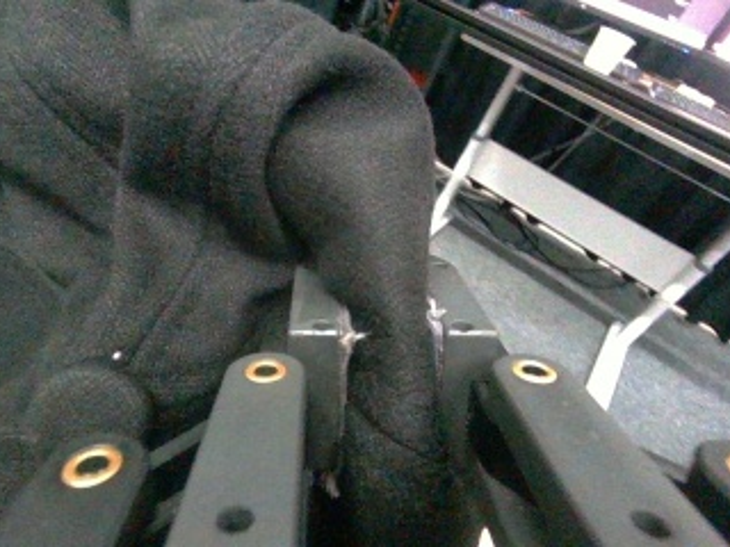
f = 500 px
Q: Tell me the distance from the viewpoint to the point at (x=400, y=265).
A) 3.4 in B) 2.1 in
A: A
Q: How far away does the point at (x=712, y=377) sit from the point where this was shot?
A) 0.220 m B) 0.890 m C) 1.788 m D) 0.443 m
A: C
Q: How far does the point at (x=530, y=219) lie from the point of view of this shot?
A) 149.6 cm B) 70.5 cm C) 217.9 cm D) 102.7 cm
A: C
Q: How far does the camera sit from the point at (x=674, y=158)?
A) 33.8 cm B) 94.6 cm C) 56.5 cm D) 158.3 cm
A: D
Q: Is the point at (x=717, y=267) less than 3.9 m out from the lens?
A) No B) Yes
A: B
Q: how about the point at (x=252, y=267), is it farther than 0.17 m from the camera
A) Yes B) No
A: B
